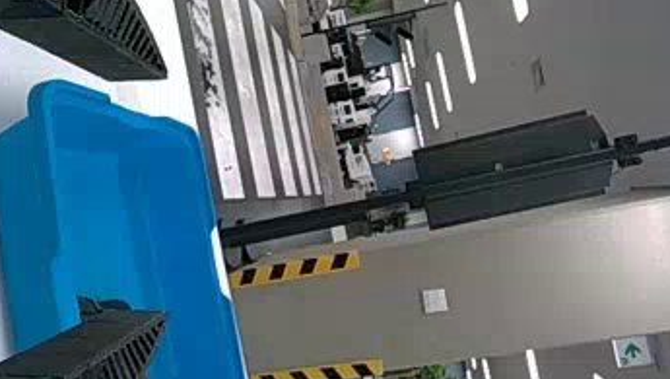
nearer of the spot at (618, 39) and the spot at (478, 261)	the spot at (478, 261)
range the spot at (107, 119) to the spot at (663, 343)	12.3 feet
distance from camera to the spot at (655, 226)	7.3 feet
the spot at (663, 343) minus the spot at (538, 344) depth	2.1 feet
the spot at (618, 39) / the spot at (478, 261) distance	6.2 feet
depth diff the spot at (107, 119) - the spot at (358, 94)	-28.8 feet
